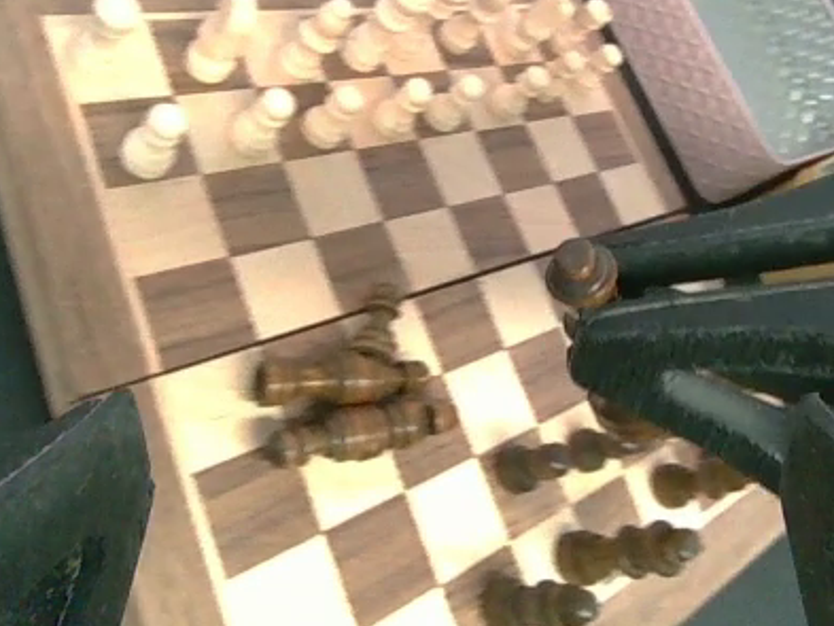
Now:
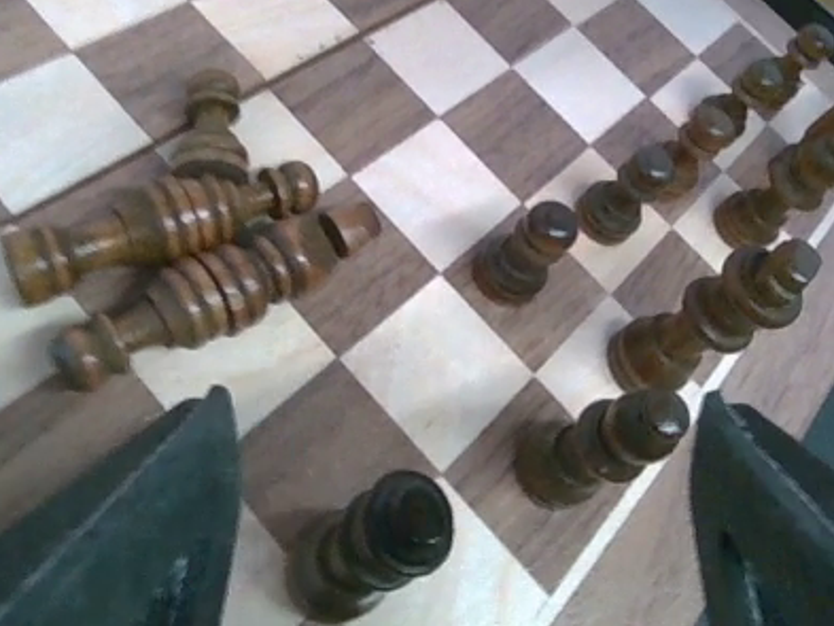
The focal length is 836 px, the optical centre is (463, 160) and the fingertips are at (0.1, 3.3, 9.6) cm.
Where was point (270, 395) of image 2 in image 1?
[363, 503]
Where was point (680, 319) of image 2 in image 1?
[609, 544]
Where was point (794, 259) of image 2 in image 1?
[686, 543]
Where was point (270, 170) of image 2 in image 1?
[406, 363]
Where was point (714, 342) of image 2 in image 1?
[623, 567]
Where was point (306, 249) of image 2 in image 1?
[416, 423]
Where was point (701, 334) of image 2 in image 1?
[618, 558]
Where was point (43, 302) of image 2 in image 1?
[269, 405]
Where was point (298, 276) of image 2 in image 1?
[406, 439]
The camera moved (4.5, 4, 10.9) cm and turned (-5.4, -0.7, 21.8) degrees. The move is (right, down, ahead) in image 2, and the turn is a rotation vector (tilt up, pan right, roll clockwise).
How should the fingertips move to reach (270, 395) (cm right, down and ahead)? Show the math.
Match in image 1: (363, 503)
Lens distortion: small
Corrected for the turn = (363, 503) rotated by (5.4, 0.7, -21.8) degrees = (492, 426)
Disparity in x = 492 − 270 = 222 px
Pixels from centre = 492 − 463 = 29 px
Depth = (focal length × move right − pixels from centre × move ahead) ÷ disparity = (836 × 4.5 − 29 × 10.9) ÷ 222 = (3762 − 316.1) ÷ 222 = 3445.9 ÷ 222 = 15.5 cm
Right of the camera = (x − centre x) × depth ÷ focal length = (270 − 463) × 15.5 ÷ 836 = -3.6 cm
Down from the camera = (y − centre y) × depth ÷ focal length = (395 − 160) × 15.5 ÷ 836 = 4.4 cm
From the fingertips = (right, down, depth) − fingertips = (-3.6, 4.4, 15.5) − (0.1, 3.3, 9.6) = (-3.7, 1.1, 5.9) cm
Is that point where the fingertips would close? no
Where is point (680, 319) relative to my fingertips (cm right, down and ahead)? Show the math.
Match in image 1: (609, 544)
Lens distortion: small
Corrected for the turn = (609, 544) rotated by (5.4, 0.7, -21.8) degrees = (728, 375)
Disparity in y = 375 − 319 = 56 px
Pixels from centre = 375 − 160 = 215 px
Depth = (focal length × move down − pixels from centre × move ahead) ÷ disparity = (836 × 4 − 215 × 10.9) ÷ 56 = (3344 − 2343.5) ÷ 56 = 1000.5 ÷ 56 = 17.9 cm
Right of the camera = (x − centre x) × depth ÷ focal length = (680 − 463) × 17.9 ÷ 836 = 4.6 cm
Down from the camera = (y − centre y) × depth ÷ focal length = (319 − 160) × 17.9 ÷ 836 = 3.4 cm
From the fingertips = (right, down, depth) − fingertips = (4.6, 3.4, 17.9) − (0.1, 3.3, 9.6) = (4.5, 0.1, 8.3) cm
Is that point where the fingertips would close? no
